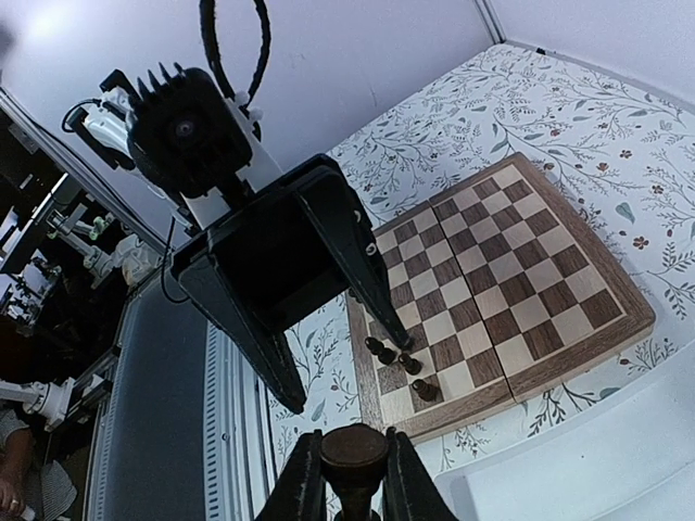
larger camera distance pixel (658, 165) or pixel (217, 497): pixel (217, 497)
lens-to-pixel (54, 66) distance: 57 centimeters
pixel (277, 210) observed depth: 16 centimeters
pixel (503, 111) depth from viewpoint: 55 centimeters
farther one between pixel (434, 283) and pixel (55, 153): pixel (55, 153)
